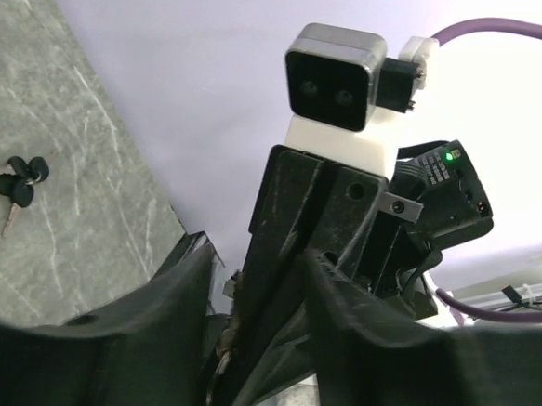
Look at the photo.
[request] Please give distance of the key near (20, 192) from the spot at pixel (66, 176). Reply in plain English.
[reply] They're about 3.1 inches apart.
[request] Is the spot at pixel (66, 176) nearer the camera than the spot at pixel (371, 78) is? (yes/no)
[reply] No.
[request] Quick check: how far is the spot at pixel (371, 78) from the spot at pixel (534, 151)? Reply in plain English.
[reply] ~23.3 inches
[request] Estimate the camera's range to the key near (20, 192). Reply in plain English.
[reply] 14.8 inches or so.
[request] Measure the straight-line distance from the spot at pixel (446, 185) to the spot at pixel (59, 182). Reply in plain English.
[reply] My estimate is 16.7 inches.
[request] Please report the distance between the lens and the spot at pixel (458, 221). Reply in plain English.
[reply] 8.8 inches.
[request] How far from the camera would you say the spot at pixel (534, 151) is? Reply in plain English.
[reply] 23.4 inches, roughly.
